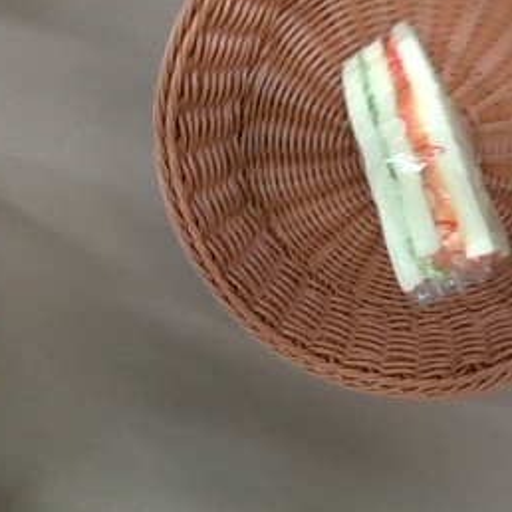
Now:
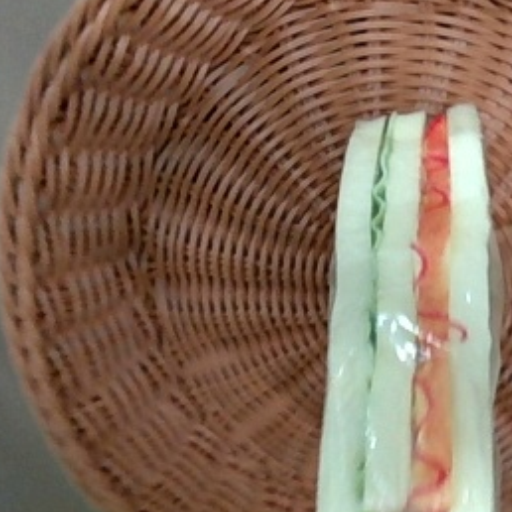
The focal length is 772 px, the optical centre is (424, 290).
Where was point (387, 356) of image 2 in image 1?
[404, 179]
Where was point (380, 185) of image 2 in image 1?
[368, 92]
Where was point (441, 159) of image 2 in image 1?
[398, 61]
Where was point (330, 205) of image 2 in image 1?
[348, 120]
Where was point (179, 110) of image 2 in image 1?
[240, 104]
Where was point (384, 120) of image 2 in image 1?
[358, 53]
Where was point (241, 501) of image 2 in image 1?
[375, 331]
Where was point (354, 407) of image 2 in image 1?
[396, 213]
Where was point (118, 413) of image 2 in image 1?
[280, 302]
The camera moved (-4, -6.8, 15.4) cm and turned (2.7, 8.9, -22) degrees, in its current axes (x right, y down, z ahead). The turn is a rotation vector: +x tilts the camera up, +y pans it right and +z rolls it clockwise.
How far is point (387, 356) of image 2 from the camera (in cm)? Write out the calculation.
In image 1: (404, 179)
Lens distortion: small
With the camera's turn undone = (404, 179) rotated by (-2.7, -8.9, 22) degrees = (323, 192)
Shift in y = 192 - 356 = -164 px
Pixels from centre = 192 - 290 = -98 px
Depth = (focal length * move down - pixels from centre * move ahead) / shift = (772 * (-6.8) - (-98) * 15.4) / (-164) = (-5249.6 - (-1509.2)) / (-164) = -3740.4 / (-164) = 22.8 cm
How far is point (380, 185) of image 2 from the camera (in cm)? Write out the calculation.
In image 1: (368, 92)
Lens distortion: small
With the camera's turn undone = (368, 92) rotated by (-2.7, -8.9, 22) degrees = (322, 97)
Shift in y = 97 - 185 = -88 px
Pixels from centre = 97 - 290 = -193 px
Depth = (focal length * move down - pixels from centre * move ahead) / shift = (772 * (-6.8) - (-193) * 15.4) / (-88) = (-5249.6 - (-2972.2)) / (-88) = -2277.4 / (-88) = 25.9 cm
